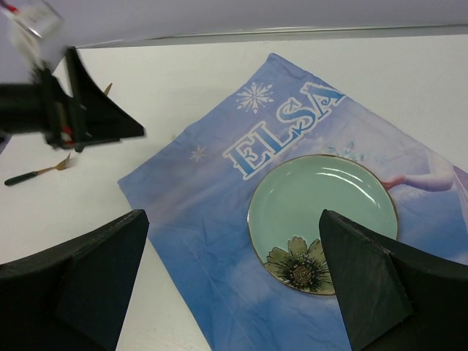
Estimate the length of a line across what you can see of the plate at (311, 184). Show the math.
Actual size ~ 19.7 cm
Opposite edges: (264, 266), (370, 172)
Size in pixels = sqrt((370 - 264)**2 + (266 - 172)**2) = 142 px
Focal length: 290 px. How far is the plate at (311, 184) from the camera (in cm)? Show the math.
Distance from the camera = focal length * actual size / size in pixels = 290 * 19.7 / 142 = 40.2 cm
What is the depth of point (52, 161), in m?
0.639
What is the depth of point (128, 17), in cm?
71.5
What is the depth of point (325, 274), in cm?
36.9
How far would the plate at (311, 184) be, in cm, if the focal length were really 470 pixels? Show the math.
Distance from the camera = focal length * actual size / size in pixels = 470 * 19.7 / 142 = 65.2 cm
